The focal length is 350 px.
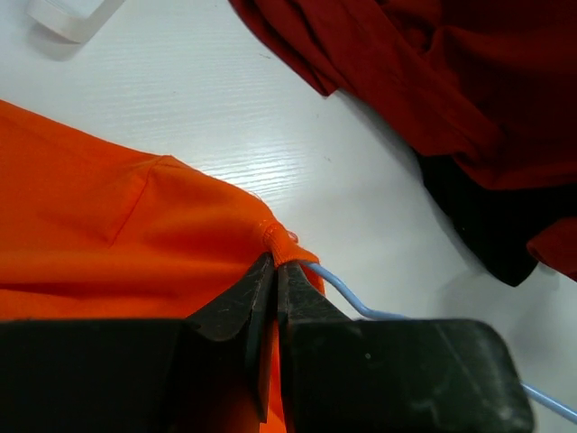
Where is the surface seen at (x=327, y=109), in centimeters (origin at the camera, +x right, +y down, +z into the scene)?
(3.4, -10.5, 33.1)

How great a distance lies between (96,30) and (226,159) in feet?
0.422

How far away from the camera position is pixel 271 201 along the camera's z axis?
0.284 meters

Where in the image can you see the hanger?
(343,293)

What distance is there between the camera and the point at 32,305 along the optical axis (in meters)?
0.171

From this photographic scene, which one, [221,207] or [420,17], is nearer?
[221,207]

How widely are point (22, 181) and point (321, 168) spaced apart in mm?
214

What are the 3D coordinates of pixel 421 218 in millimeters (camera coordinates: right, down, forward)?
(130, -3, 351)

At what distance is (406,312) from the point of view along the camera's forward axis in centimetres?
31.7

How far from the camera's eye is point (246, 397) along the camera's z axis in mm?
72

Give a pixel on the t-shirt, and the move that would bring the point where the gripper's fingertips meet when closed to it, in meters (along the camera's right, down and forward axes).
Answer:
(90, 225), offset (-0.100, -0.014, 0.036)

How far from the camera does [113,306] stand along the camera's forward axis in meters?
0.181

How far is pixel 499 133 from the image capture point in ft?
1.038

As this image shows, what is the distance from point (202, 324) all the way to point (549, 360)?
453mm

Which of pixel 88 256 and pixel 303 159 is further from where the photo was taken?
pixel 303 159

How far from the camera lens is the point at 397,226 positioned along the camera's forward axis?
33.5cm

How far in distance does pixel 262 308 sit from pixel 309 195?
0.702 feet

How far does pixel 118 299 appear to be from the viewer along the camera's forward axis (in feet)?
0.599

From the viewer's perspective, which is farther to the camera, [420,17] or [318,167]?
[420,17]
